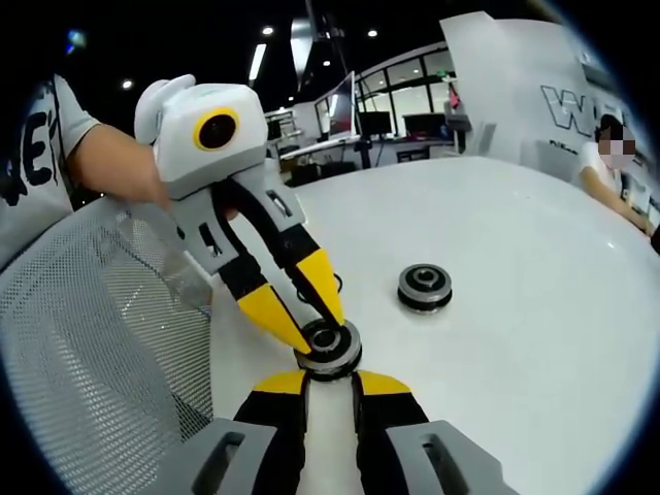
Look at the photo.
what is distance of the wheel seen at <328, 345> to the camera 11.9 centimeters
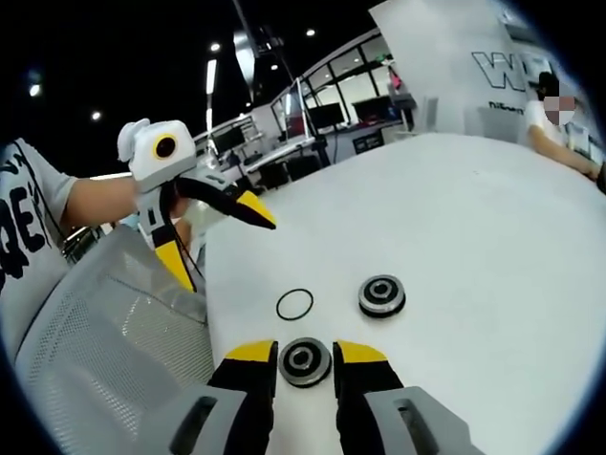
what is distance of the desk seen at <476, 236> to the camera 18.9 centimeters
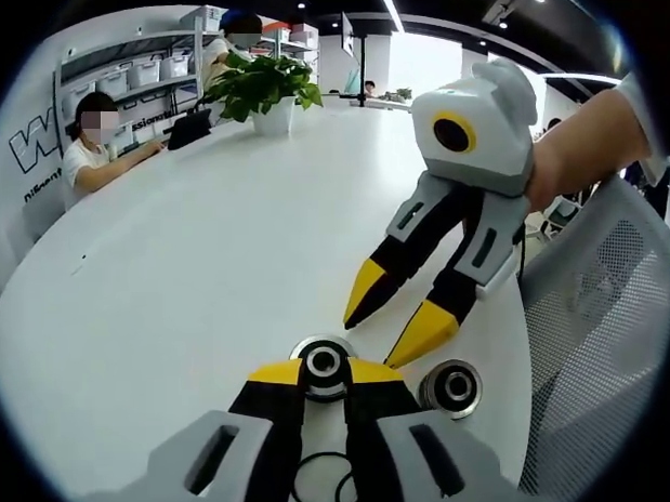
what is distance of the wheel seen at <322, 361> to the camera 12.4 centimeters
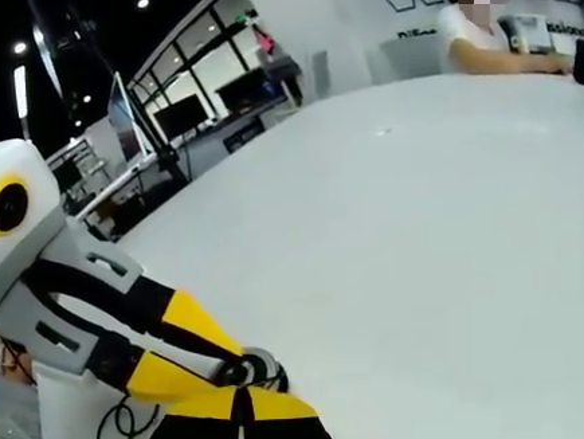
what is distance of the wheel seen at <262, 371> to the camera 12.6 centimeters
